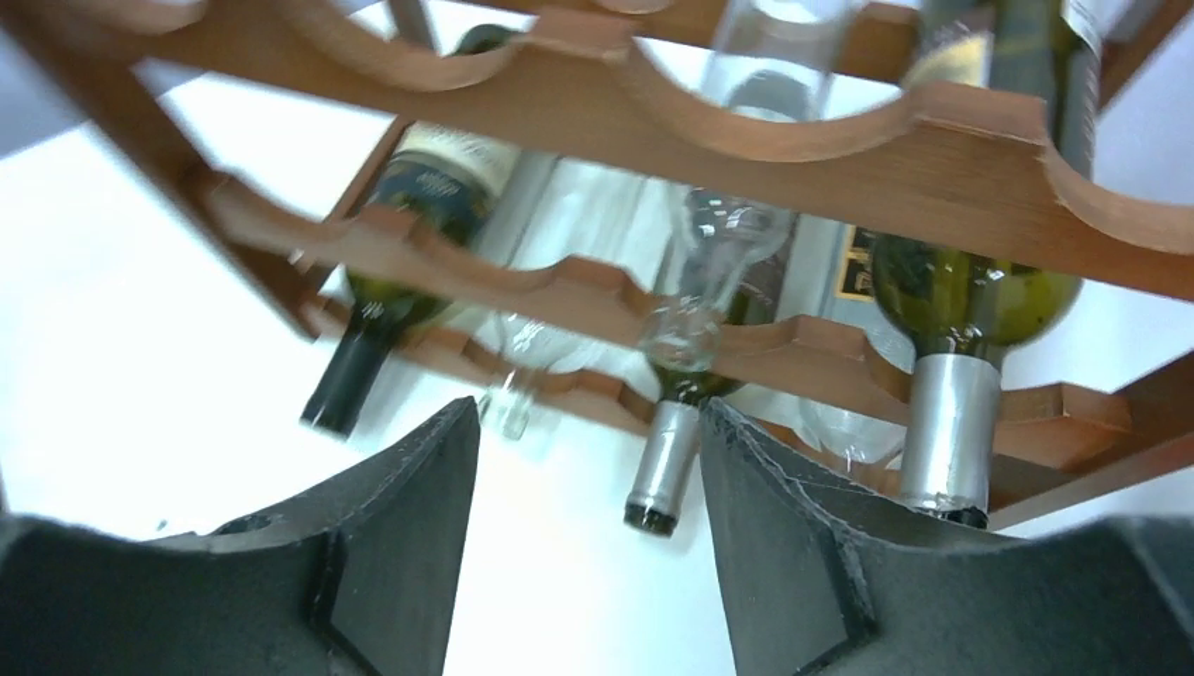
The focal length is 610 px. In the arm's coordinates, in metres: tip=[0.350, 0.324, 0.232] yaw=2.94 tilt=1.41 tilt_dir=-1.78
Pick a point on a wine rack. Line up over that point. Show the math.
Wine rack: pixel (955, 162)
Going straight down, the gripper lands at: (588, 565)
Error right in the image ≈ 0.085 m
Error up in the image ≈ 0.045 m
Image right, in the arm's axes = (cos(yaw), sin(yaw)) = (cos(2.94), sin(2.94)) = (-0.980, 0.200)
Image up, in the arm's axes = (-sin(yaw), cos(yaw)) = (-0.200, -0.980)
Move = error right × image right + error up × image up = 0.085 × (-0.980, 0.200) + 0.045 × (-0.200, -0.980) = (-0.092, -0.027) m
Target = tip + move = (0.350, 0.324) + (-0.092, -0.027) = (0.258, 0.297) m
Distance to move = √((-0.092)² + (-0.027)²) = 0.096 m
Lined up before moving (within 0.02 m)? 0.096 ≥ 0.02, so no
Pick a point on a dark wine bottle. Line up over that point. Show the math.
Dark wine bottle: pixel (449, 168)
Going straight down, the gripper lands at: (588, 565)
Error right in the image ≈ -0.087 m
Error up in the image ≈ 0.219 m
Image right, in the arm's axes = (cos(yaw), sin(yaw)) = (cos(2.94), sin(2.94)) = (-0.980, 0.200)
Image up, in the arm's axes = (-sin(yaw), cos(yaw)) = (-0.200, -0.980)
Move = error right × image right + error up × image up = -0.087 × (-0.980, 0.200) + 0.219 × (-0.200, -0.980) = (0.041, -0.232) m
Target = tip + move = (0.350, 0.324) + (0.041, -0.232) = (0.391, 0.092) m
Distance to move = √(0.041² + (-0.232)²) = 0.236 m
Lined up before moving (within 0.02 m)? 0.236 ≥ 0.02, so no
